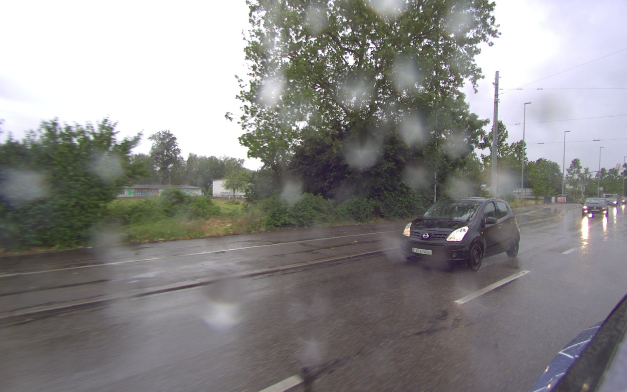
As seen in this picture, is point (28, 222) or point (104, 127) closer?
point (28, 222)

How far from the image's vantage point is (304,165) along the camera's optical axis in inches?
802

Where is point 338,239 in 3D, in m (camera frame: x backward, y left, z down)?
(-9.91, -0.88, 1.40)

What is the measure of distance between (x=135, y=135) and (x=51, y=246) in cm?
351

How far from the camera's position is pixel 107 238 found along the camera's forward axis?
26.8ft

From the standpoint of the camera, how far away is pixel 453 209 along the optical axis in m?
8.54

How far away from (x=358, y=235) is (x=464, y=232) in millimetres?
4501

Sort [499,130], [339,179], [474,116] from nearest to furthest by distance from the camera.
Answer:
[339,179] < [474,116] < [499,130]

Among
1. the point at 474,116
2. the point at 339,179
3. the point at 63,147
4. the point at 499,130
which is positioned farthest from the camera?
the point at 499,130

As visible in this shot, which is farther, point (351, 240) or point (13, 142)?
point (351, 240)

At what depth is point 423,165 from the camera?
56.2ft

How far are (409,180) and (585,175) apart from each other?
68858 mm

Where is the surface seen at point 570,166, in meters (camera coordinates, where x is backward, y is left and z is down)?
(-65.84, -53.03, -5.02)

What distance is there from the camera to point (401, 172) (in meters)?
16.4

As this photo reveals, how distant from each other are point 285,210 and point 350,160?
14.7 feet

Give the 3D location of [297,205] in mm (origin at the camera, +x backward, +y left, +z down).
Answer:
(-12466, 478, 492)

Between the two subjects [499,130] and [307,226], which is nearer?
[307,226]

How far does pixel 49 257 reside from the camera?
287 inches

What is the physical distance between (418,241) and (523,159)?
1778 inches

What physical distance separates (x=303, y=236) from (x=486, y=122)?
15.4 metres

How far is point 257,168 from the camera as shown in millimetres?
18308

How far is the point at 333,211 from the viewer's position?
14431 millimetres

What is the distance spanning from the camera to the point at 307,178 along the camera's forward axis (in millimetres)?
19087
